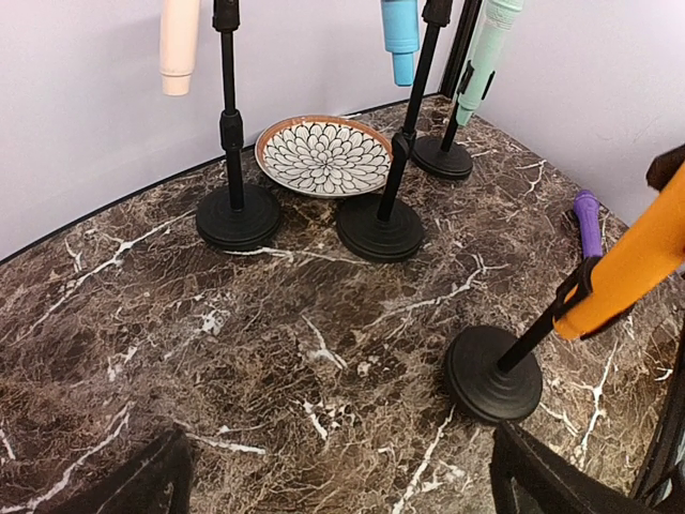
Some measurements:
The distance between the camera and the spot at (243, 289) comes out to 387 millimetres.
The distance between the camera and the spot at (121, 317) comes out to 345 millimetres.
The distance between the camera and the spot at (142, 150) comes out to 457 millimetres.
The distance between the camera and the spot at (543, 157) comes out to 737 millimetres.
The distance between the camera and the spot at (107, 257) comes out to 390 millimetres.
The distance between the camera and the spot at (77, 326) comes out to 328 millimetres.
From the viewpoint of this photo, the spot at (86, 407) is 277 millimetres away.
